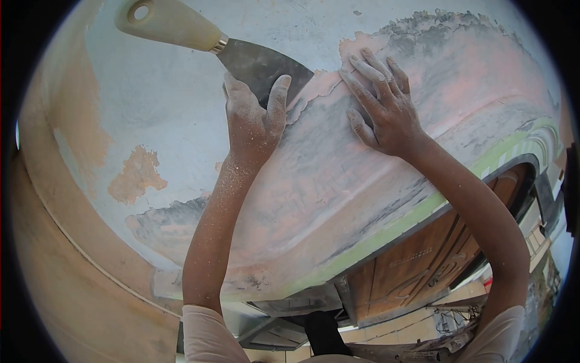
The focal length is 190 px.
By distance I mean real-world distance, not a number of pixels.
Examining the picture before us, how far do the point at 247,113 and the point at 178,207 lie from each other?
0.274 metres

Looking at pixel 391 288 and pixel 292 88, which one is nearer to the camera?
pixel 292 88

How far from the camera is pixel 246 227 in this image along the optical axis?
1.185 ft

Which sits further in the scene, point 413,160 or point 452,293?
point 452,293

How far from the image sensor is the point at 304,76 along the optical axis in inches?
7.28

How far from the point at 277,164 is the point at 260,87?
0.419 ft

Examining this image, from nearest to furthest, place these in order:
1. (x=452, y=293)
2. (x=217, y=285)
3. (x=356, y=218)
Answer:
(x=217, y=285)
(x=356, y=218)
(x=452, y=293)

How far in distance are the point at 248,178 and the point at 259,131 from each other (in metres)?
0.062

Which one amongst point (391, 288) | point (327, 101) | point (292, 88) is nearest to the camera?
point (292, 88)

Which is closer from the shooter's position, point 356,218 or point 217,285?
point 217,285

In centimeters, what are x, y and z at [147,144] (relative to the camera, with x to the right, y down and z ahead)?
(-24.3, -7.3, 22.7)

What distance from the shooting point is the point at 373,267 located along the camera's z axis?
764 mm

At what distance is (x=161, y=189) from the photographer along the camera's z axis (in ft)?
0.939

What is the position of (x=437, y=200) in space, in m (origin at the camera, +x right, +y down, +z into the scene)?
(0.204, 0.015, 0.209)

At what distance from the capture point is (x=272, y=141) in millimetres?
191

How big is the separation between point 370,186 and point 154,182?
0.396 m

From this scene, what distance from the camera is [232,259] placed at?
448mm

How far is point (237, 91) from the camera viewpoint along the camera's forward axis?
140 millimetres

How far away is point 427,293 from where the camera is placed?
62.57 inches

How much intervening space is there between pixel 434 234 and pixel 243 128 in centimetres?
85.9

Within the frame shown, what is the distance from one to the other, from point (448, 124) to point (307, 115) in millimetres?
252

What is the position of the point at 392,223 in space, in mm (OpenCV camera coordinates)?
(142, 49, 242)

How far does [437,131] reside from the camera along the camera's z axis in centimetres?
23.8
